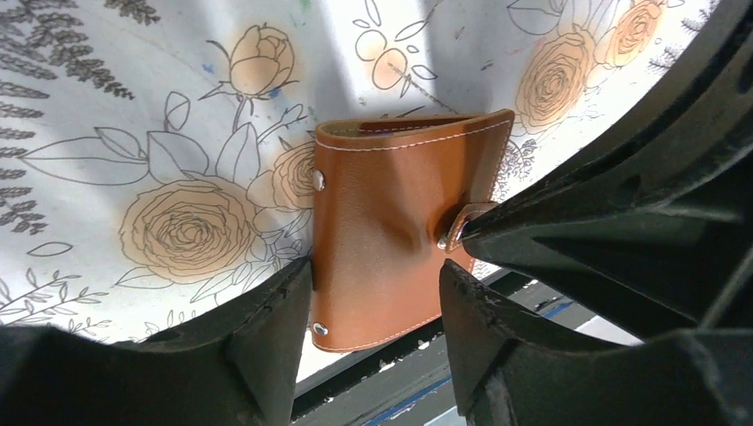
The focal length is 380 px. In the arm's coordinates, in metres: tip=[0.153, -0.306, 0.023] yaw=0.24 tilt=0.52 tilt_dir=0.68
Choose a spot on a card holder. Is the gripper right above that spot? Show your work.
Card holder: at (391, 231)
Spot straight below the gripper: (372, 265)
Gap right in the picture ≈ 0.005 m
Gap up in the picture ≈ 0.018 m
Picture right, in the arm's axes = (cos(yaw), sin(yaw)) = (cos(0.24), sin(0.24)) = (0.971, 0.238)
Picture up, in the arm's axes = (-sin(yaw), cos(yaw)) = (-0.238, 0.971)
Move = gap right * picture right + gap up * picture up = 0.005 * (0.971, 0.238) + 0.018 * (-0.238, 0.971) = (0.001, 0.019) m
Target = tip + move = (0.153, -0.306) + (0.001, 0.019) = (0.154, -0.287) m
Length of the move = sqrt(0.001^2 + 0.019^2) = 0.019 m
Lined up (within 0.02 m)? 0.019 < 0.02, so yes
